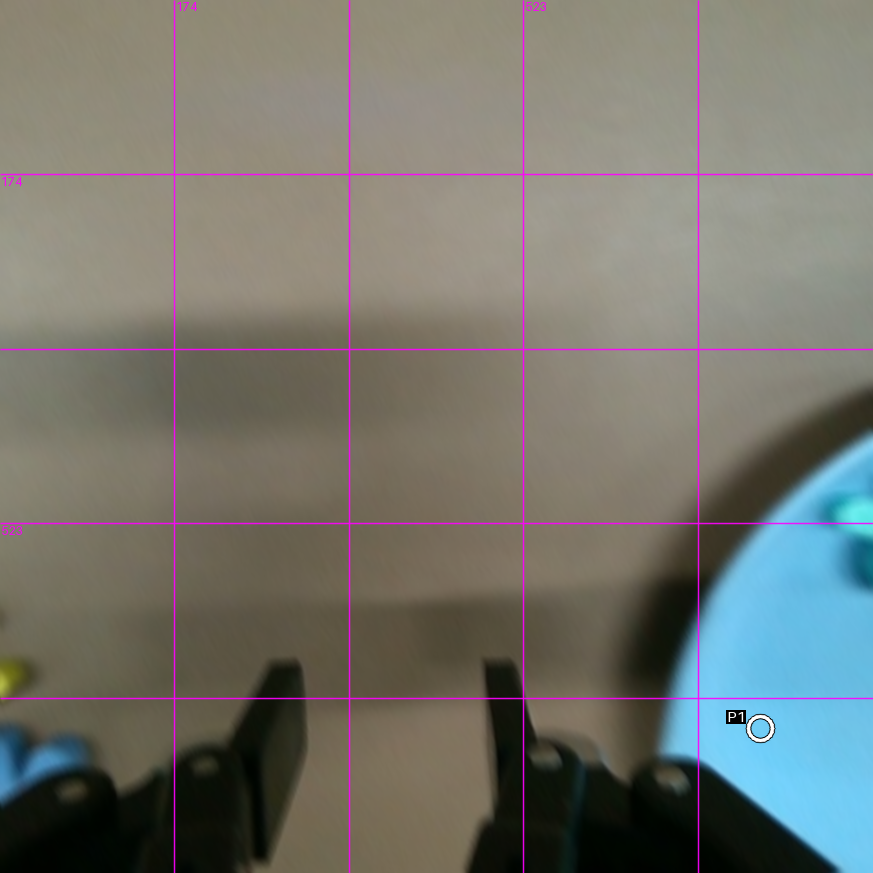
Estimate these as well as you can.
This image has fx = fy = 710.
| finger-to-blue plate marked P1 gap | 0.11 m |
